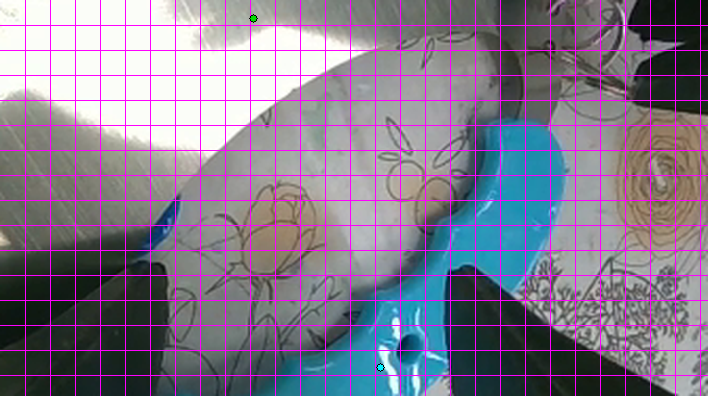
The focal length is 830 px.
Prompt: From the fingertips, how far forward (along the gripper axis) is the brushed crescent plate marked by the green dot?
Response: 3.3 cm.

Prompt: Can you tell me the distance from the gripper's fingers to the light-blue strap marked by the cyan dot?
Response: 3.2 cm.

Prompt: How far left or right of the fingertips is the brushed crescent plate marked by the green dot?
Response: Left: 0.8 cm.

